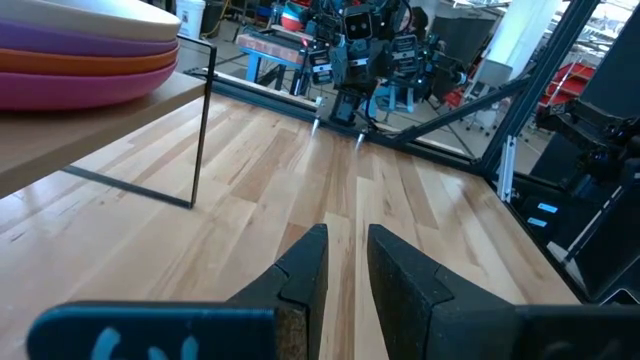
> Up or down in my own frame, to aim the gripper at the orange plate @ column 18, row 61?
Up.
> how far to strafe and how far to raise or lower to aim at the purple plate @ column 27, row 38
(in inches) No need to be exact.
Left by 5 in; up by 3 in.
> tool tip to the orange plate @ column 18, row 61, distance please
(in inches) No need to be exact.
Approximately 6 in.
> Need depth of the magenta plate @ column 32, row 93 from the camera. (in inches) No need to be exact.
Approximately 6 in.
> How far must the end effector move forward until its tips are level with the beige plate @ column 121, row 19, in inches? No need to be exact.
Approximately 3 in.
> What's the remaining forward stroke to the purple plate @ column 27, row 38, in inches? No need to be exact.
Approximately 2 in.
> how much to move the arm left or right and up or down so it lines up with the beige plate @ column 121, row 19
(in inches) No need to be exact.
Left by 4 in; up by 3 in.
